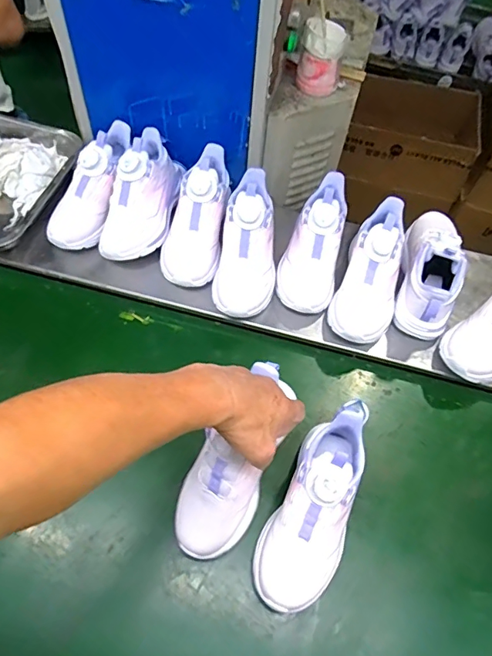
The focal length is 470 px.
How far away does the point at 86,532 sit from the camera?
0.55 meters

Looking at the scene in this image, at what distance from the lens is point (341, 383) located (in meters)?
0.67

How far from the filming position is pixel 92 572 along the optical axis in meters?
0.54

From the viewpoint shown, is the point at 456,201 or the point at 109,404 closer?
the point at 109,404

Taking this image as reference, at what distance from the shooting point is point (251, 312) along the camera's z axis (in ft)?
2.18

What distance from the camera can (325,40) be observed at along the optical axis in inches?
26.26

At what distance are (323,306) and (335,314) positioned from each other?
0.085 feet

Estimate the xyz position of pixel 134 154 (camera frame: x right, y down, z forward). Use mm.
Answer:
(-159, -246, 674)

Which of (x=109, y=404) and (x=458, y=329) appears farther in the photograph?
(x=458, y=329)

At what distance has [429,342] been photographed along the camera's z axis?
689mm

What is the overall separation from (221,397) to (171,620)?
298 mm

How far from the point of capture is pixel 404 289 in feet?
2.27

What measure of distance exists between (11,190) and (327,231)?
51.1 cm

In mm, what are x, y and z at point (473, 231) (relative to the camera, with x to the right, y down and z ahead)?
(720, -304, 1500)

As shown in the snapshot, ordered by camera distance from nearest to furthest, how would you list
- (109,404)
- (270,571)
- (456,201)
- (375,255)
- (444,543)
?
(109,404)
(270,571)
(444,543)
(375,255)
(456,201)

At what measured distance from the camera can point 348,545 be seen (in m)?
0.56

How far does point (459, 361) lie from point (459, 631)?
0.32 metres

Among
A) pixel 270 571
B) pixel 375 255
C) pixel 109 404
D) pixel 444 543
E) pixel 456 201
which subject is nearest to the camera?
pixel 109 404

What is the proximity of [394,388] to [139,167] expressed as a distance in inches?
19.10

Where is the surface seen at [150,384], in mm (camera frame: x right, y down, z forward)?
(-69, 41, 342)

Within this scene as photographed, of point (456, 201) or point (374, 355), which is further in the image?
point (456, 201)

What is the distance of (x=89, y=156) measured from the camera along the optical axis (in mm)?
696

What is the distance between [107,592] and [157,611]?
6.1cm
